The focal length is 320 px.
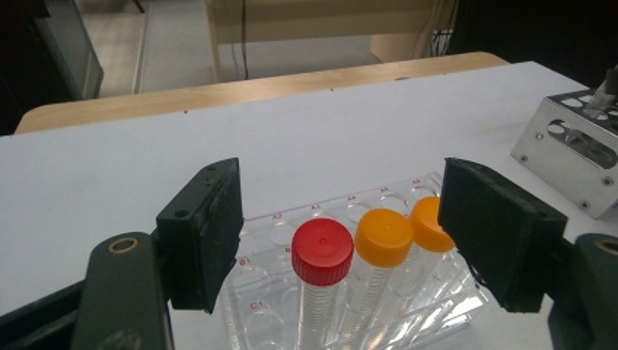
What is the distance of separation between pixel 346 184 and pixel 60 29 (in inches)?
61.03

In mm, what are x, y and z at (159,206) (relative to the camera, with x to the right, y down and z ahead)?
(-129, 28, 274)

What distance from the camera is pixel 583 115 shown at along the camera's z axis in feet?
0.923

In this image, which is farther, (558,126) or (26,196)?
(558,126)

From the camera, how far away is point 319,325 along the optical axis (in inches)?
5.35

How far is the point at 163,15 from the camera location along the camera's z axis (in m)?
2.815

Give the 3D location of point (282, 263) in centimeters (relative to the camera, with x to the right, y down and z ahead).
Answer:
(-1.3, 4.6, 16.5)

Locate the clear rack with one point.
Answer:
(440, 311)

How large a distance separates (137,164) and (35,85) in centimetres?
115.0

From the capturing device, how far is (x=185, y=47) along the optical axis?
228.5 centimetres

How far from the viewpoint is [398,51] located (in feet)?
6.540

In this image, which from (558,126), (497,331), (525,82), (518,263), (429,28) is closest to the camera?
(518,263)

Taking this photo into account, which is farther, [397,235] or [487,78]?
[487,78]

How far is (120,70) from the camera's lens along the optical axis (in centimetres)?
195.6

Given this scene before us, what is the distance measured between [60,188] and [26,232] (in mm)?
48

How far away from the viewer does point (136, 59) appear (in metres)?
2.092

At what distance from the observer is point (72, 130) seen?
1.144ft

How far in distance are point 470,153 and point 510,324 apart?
19.3cm
